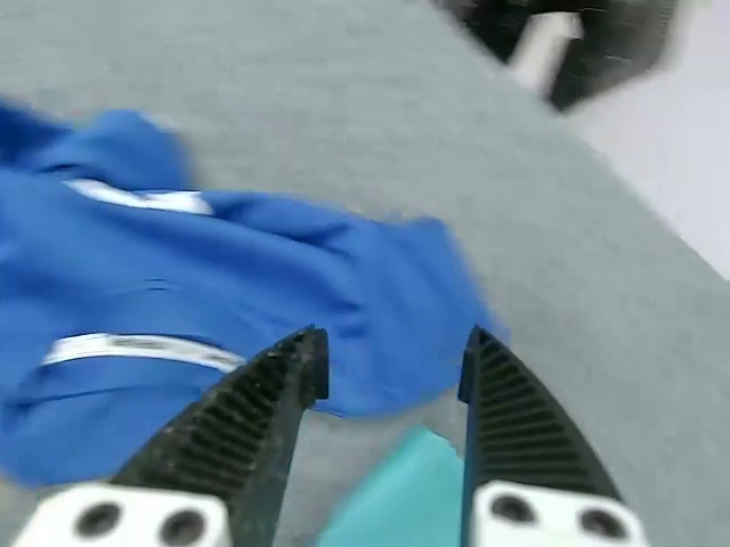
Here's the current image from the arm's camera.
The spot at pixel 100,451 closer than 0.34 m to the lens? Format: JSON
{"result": true}
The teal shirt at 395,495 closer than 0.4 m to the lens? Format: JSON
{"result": true}
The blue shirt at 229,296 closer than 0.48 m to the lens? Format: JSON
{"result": true}
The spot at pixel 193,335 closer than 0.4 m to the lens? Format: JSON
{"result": true}
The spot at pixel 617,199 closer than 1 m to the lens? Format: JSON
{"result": true}
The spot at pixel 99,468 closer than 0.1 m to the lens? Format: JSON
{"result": false}
